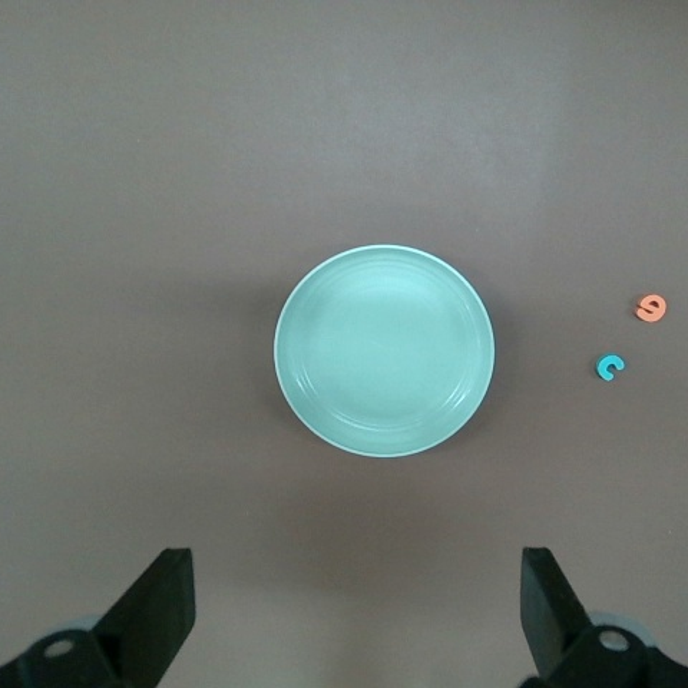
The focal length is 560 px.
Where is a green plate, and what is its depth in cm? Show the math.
Pixel: (384, 343)
Endpoints: (274, 351), (493, 351)
Span in pixels = 493 - 274 = 219 px
True span: about 19.6 cm
Distance from the camera = focal length * true span / span in pixels = 560 * 19.6 / 219 = 50.1 cm
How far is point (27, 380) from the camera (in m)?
0.529
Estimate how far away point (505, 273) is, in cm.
50.7
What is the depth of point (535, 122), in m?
0.475
